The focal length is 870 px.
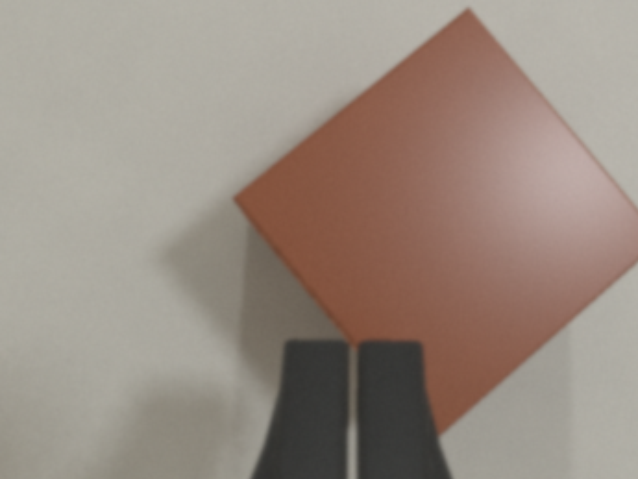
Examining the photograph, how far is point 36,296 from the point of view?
5.80 inches

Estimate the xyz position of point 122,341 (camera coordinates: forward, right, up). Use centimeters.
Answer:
(14.7, -3.3, -1.7)

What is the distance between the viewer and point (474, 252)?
0.361ft

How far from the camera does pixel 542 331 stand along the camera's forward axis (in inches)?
4.32

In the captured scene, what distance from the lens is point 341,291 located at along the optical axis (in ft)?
0.358

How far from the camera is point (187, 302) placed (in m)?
0.148

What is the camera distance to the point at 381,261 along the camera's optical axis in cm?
11.0

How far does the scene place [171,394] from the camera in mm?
147

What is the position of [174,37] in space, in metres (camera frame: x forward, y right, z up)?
(0.150, -0.025, 0.035)

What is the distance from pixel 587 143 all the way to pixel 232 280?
0.219ft

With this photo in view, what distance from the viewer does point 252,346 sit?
148 mm

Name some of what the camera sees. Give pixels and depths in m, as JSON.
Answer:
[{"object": "block", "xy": [450, 215], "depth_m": 0.110}]
